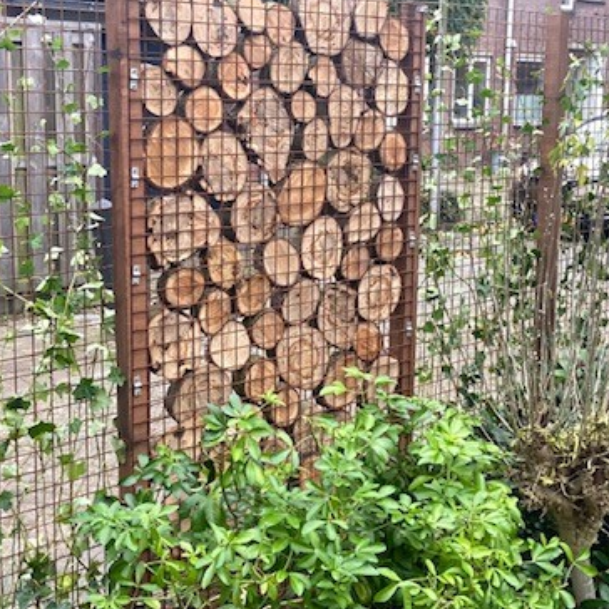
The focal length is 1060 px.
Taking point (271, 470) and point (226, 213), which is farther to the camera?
point (226, 213)

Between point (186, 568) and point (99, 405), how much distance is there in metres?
0.59

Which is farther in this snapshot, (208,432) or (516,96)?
(516,96)

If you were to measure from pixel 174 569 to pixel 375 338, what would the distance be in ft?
5.03

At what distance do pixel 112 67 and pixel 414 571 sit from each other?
153 cm

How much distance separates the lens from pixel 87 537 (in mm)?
2843

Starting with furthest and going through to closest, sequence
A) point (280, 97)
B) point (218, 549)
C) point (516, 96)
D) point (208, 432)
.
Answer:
1. point (516, 96)
2. point (280, 97)
3. point (208, 432)
4. point (218, 549)

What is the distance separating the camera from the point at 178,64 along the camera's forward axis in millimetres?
2963

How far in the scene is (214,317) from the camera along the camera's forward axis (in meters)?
3.19

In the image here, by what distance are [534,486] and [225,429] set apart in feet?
3.04

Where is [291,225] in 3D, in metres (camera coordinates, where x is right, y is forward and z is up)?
(-0.04, 3.39, 0.26)

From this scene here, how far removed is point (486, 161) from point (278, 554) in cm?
231

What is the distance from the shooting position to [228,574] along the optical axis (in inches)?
95.6

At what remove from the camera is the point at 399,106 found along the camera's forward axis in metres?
3.72

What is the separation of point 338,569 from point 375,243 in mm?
1601

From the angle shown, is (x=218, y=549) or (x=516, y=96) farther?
(x=516, y=96)

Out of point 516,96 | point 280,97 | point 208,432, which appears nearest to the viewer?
point 208,432

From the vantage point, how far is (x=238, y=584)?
2.35 meters

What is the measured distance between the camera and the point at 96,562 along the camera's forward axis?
2801 millimetres

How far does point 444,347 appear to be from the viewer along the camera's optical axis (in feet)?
13.4

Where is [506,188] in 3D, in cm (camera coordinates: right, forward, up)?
(80, 422, 46)

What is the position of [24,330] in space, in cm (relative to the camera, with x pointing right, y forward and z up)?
(-76, 285, -7)

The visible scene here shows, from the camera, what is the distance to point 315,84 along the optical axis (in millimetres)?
3385
